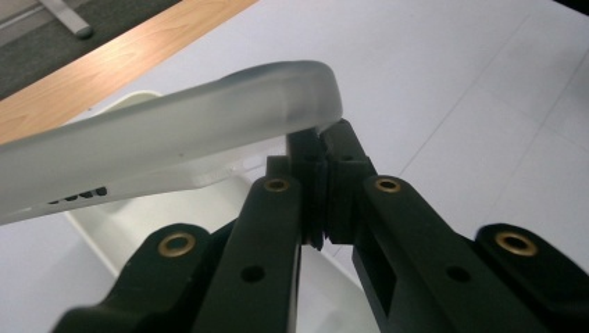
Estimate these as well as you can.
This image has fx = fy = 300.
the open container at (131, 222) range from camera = 275 millimeters.
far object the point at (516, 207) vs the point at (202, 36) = The point at (202, 36).
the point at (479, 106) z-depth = 365 millimeters.
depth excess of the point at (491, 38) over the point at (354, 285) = 162 millimeters.
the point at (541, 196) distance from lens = 315 millimeters.
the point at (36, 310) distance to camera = 241 millimeters.
